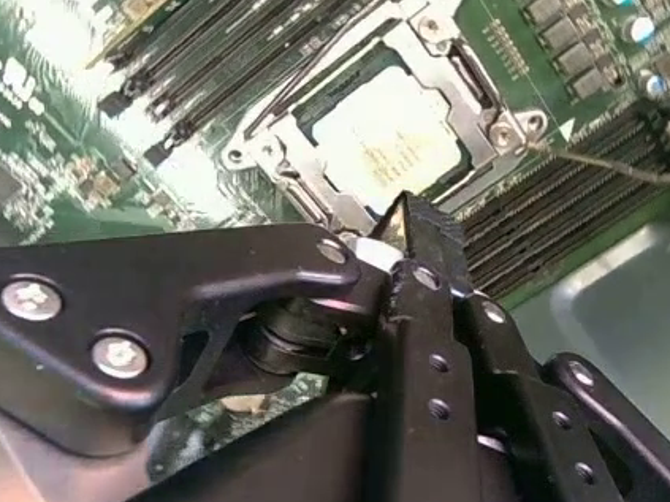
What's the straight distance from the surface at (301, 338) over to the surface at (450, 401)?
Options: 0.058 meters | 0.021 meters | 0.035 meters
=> 0.035 meters
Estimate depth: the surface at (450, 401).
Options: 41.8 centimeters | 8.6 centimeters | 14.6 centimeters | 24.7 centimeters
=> 8.6 centimeters
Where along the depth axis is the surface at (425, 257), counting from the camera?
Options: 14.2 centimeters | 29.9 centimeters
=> 14.2 centimeters
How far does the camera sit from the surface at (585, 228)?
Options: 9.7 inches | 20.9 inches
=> 9.7 inches
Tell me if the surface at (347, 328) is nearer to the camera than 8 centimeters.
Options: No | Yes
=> No
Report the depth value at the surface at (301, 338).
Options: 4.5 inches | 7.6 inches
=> 4.5 inches
